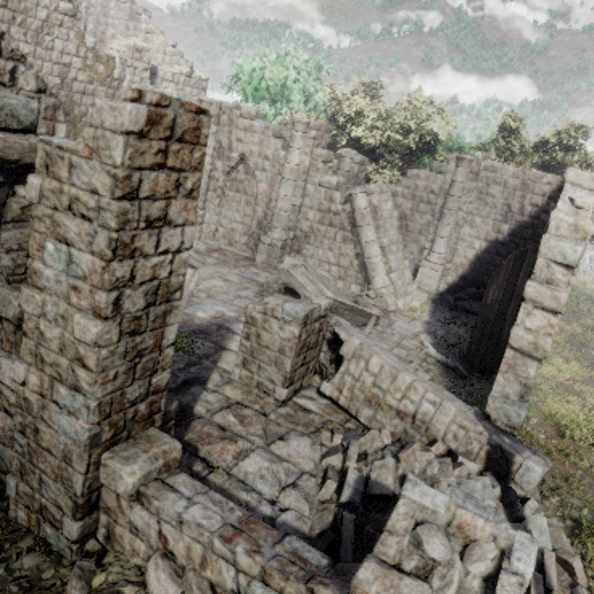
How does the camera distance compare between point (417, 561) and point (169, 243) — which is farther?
point (169, 243)

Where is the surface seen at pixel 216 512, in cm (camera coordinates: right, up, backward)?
(-95, -254, -627)

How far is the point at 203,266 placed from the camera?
18.9 meters

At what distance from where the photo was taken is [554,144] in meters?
26.6

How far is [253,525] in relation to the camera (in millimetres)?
6283

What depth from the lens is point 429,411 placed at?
389 inches

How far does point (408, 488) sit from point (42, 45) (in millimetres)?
21521

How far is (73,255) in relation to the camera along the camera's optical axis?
572 centimetres

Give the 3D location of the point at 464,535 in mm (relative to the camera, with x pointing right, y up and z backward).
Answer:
(1689, -2381, -5288)

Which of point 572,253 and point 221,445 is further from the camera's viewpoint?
point 572,253

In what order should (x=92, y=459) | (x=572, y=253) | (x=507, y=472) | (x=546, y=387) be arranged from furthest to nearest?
1. (x=546, y=387)
2. (x=572, y=253)
3. (x=507, y=472)
4. (x=92, y=459)

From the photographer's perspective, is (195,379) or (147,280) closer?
(147,280)

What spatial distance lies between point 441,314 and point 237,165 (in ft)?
34.3

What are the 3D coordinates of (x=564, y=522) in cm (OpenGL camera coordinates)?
(462, -386, -903)

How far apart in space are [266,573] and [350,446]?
3794 mm

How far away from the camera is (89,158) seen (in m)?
5.36

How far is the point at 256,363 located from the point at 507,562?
22.2 feet

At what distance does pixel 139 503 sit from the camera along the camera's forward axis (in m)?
6.35

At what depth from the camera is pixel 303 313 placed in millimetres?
10168

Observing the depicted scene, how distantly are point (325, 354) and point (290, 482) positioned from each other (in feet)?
13.9

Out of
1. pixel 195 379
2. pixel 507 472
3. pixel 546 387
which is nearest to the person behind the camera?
pixel 507 472

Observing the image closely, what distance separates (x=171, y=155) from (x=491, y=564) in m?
5.30

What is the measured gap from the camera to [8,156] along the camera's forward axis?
22.1 feet
